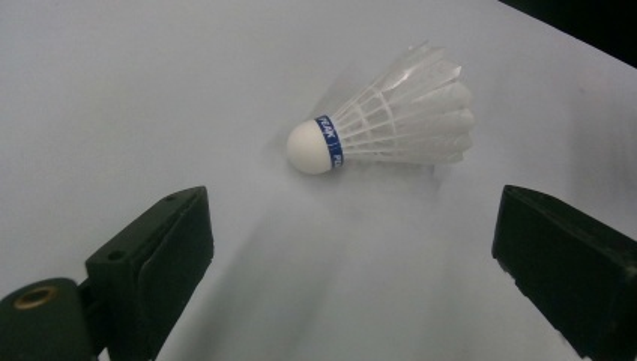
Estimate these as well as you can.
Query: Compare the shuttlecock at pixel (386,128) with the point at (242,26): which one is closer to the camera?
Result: The nearer one is the shuttlecock at pixel (386,128).
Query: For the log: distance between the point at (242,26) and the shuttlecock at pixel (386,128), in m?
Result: Somewhere around 0.129 metres.
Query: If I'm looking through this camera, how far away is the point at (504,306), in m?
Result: Maybe 0.152 metres.
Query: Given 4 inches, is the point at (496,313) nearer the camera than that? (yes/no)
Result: No
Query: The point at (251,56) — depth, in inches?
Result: Looks like 7.8 inches.
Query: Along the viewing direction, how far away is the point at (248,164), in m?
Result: It's about 0.160 metres away.
